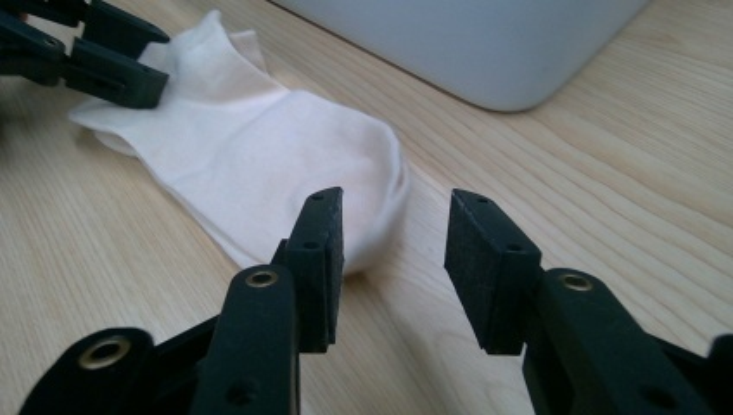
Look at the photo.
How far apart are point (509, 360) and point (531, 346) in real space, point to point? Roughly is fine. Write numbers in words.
Two inches.

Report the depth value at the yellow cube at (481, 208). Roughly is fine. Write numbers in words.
Not visible.

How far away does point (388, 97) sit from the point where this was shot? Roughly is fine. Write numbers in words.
Eight inches.

